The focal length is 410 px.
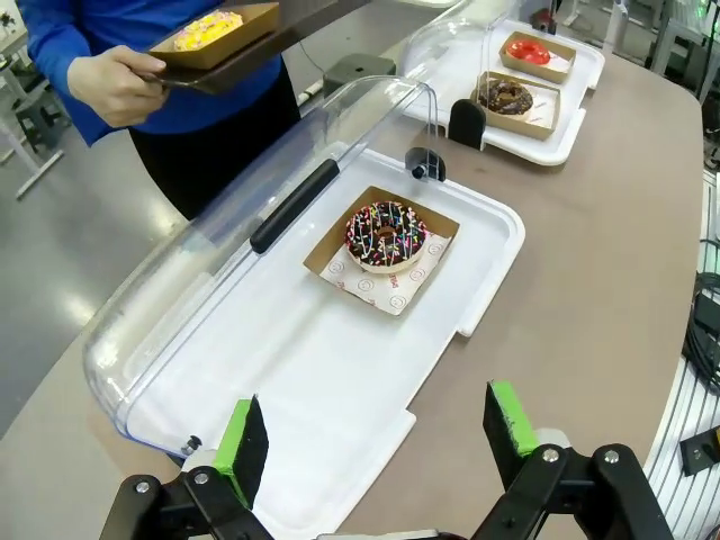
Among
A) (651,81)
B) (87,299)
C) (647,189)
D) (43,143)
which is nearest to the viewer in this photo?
(647,189)

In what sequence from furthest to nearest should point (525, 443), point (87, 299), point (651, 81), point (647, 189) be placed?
point (87, 299) → point (651, 81) → point (647, 189) → point (525, 443)

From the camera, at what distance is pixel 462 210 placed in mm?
506

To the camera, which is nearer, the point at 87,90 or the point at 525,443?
the point at 525,443

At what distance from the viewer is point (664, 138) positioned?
0.571 m

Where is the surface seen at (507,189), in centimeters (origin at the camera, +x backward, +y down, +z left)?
(-53.3, -11.9, -20.8)

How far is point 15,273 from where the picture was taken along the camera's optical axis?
1.834 metres

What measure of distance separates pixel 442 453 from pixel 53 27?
736 mm

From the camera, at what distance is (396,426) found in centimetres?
36.9

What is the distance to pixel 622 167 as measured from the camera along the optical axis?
1.770 ft

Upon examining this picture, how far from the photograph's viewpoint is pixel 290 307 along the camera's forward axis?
46.8 centimetres

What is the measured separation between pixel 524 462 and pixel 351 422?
316 millimetres

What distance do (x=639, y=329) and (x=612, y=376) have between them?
0.253ft

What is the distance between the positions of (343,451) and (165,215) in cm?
185.0

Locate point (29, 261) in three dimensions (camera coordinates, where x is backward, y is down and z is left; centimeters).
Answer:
(-186.5, -7.9, 196.1)

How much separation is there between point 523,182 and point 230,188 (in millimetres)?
401

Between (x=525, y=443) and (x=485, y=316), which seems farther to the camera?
(x=485, y=316)

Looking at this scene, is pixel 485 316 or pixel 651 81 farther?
pixel 651 81

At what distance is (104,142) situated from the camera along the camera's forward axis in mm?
2351

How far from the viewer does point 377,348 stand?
432mm

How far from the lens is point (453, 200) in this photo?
0.509m

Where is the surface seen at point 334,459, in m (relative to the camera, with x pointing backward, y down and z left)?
(-0.372, 0.182, 0.024)

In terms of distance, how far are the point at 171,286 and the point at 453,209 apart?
1.180ft
